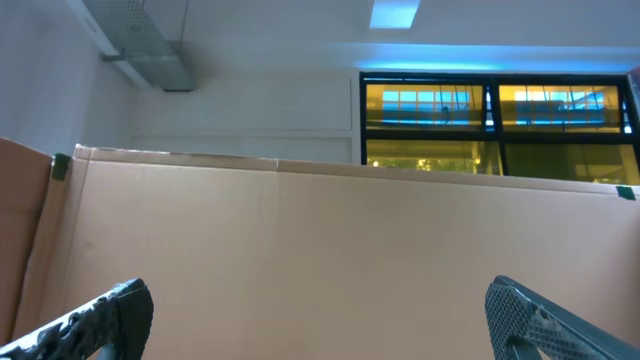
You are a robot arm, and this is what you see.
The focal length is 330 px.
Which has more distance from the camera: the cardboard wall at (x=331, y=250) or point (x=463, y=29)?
point (x=463, y=29)
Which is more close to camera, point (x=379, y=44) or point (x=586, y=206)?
point (x=586, y=206)
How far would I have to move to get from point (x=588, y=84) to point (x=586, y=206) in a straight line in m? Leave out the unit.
2.54
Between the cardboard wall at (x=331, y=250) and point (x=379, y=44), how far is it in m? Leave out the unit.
2.13
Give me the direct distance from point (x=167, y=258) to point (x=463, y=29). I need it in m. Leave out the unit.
2.53
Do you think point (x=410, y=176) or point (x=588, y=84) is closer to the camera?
point (x=410, y=176)
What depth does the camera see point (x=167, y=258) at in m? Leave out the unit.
0.75
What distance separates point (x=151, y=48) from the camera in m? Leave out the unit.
2.21
